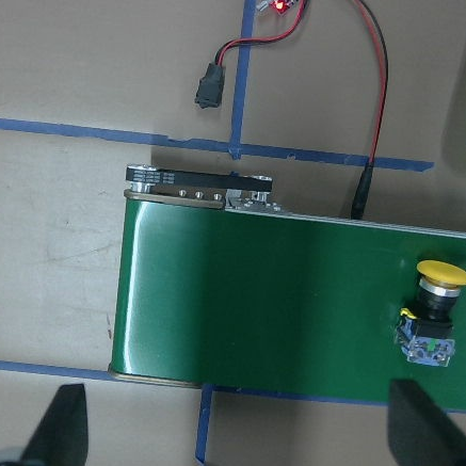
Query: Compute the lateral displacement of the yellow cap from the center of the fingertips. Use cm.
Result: right by 17.9
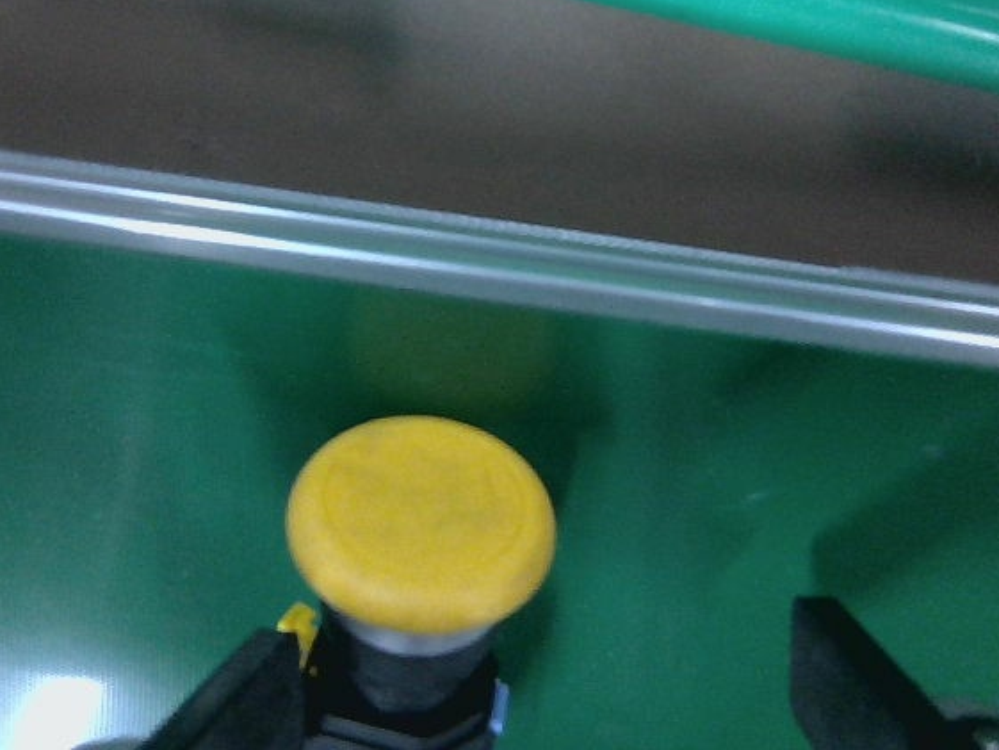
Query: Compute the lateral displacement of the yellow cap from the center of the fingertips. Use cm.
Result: left by 2.1
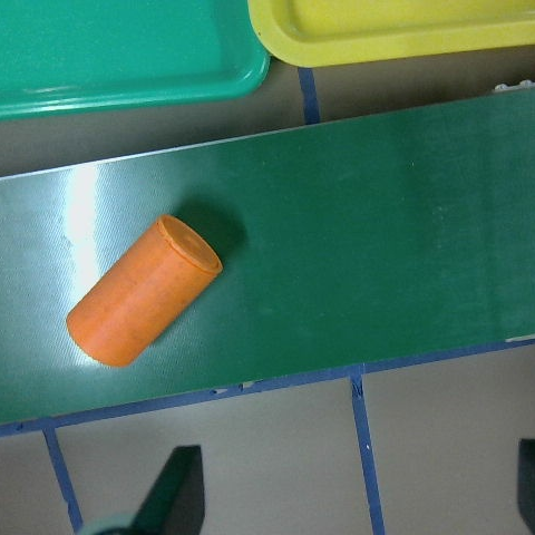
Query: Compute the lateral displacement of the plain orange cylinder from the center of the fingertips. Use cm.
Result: left by 9.1
